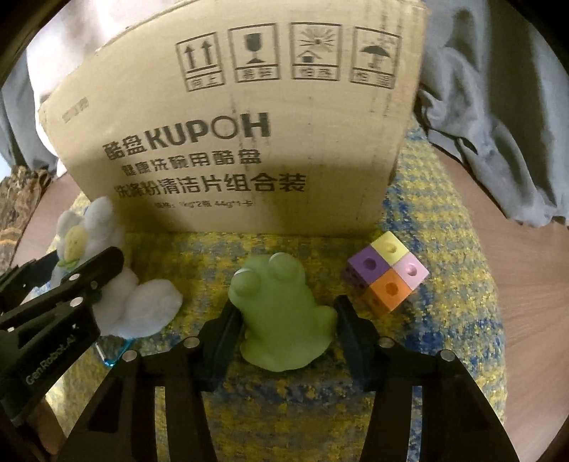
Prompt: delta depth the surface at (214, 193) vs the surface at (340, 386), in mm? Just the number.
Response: 21

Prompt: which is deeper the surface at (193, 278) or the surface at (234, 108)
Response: surface at (193, 278)

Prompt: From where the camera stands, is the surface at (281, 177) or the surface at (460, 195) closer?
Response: surface at (281, 177)

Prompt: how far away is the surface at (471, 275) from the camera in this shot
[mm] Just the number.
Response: 127

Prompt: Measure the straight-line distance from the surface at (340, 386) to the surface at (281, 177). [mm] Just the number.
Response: 118

